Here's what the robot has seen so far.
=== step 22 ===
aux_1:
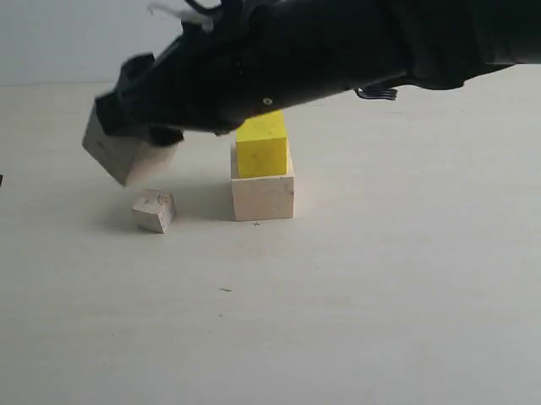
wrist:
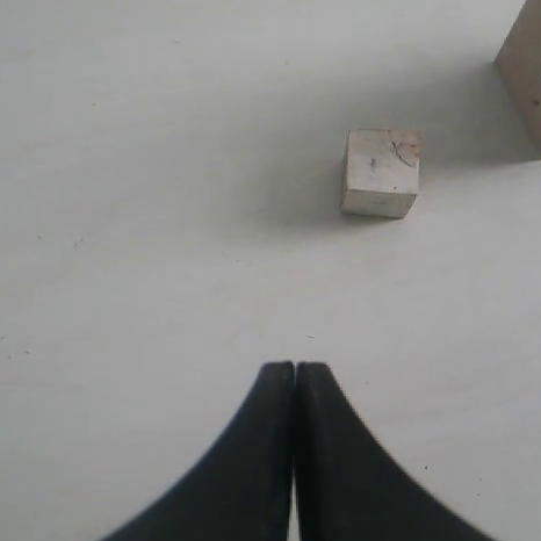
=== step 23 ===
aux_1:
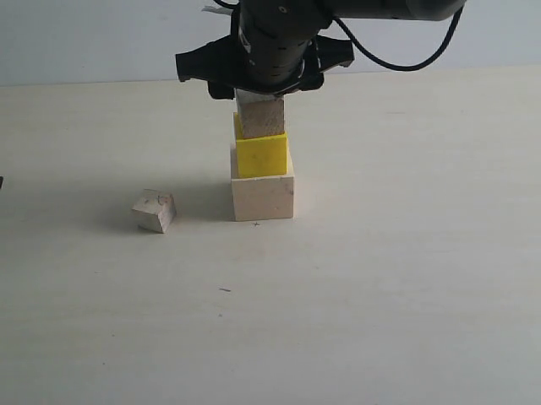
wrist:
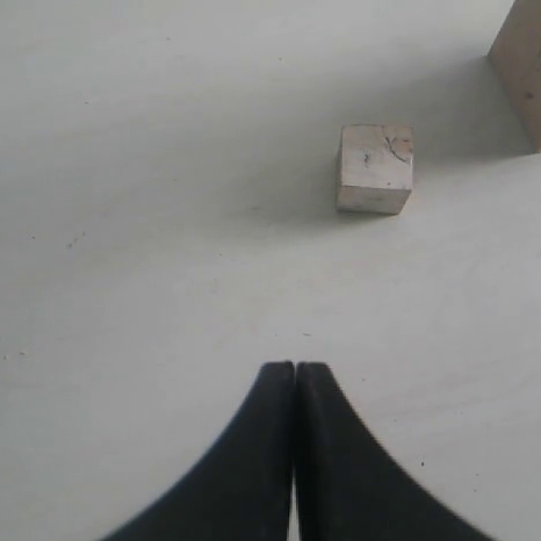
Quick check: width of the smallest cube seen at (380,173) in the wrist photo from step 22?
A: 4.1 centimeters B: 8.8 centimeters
A
